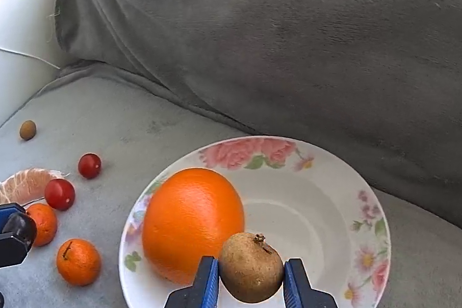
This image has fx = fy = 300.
**Question:** Find the depth of the small brown fruit at pixel x=249, y=266. Report lengths in inches.
**Answer:** ~4.4 inches.

**Question:** Does the small brown fruit at pixel x=249, y=266 measure less than 2 inches from side to side? (yes/no)
**Answer:** Yes.

**Question:** depth from camera for the flowered white plate
Report lengths in inches.
**Answer:** ~8.8 inches.

**Question:** What's the z-distance of the big orange at pixel x=195, y=211 from the camera (inches)?
**Answer:** ~6.5 inches.

